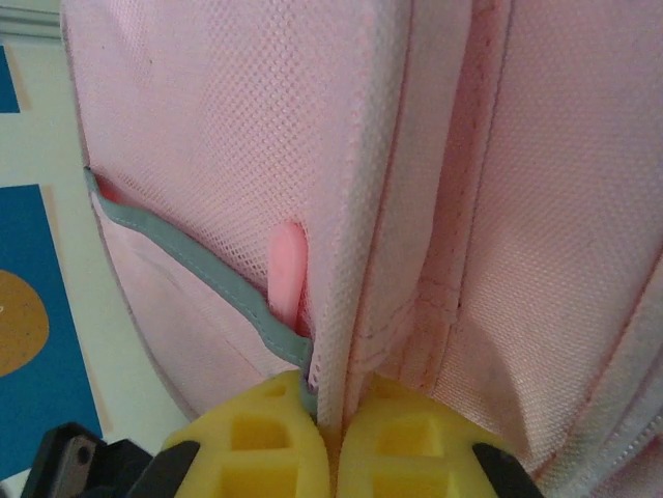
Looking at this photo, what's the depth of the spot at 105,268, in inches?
26.1 in
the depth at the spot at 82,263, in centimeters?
64.5 cm
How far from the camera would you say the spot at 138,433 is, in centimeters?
68.5 cm
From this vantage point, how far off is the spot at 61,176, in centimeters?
63.3 cm
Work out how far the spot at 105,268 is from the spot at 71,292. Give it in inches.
2.3 in
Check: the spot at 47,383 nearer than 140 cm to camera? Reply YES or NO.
YES
